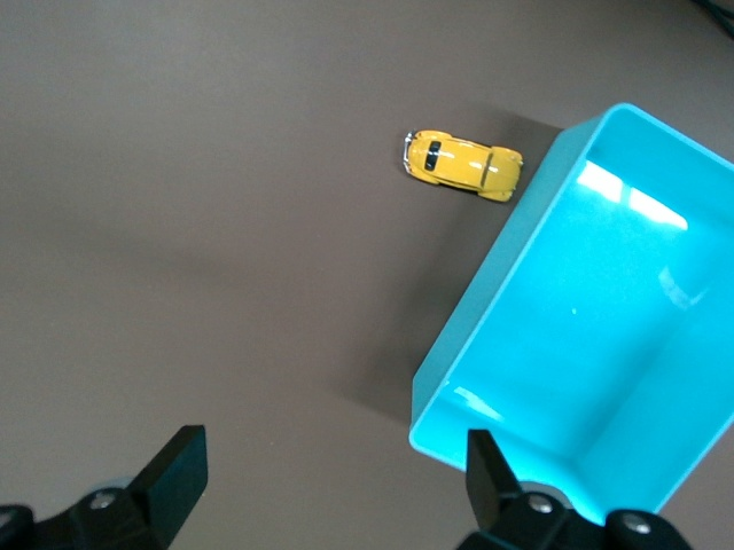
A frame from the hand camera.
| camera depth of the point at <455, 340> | 396 mm. |
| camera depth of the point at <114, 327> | 464 mm. |
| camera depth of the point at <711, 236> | 439 mm. |
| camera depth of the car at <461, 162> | 392 mm. |
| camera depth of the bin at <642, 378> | 475 mm. |
